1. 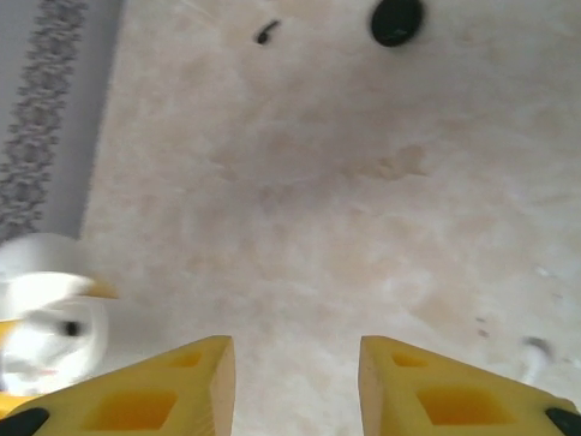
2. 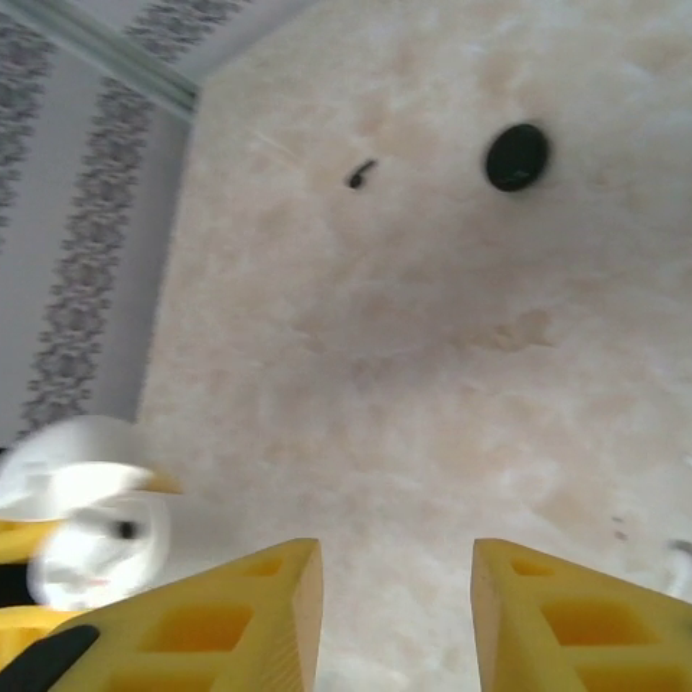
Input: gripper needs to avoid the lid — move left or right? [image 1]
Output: right
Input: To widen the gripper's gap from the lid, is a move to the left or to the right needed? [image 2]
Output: right
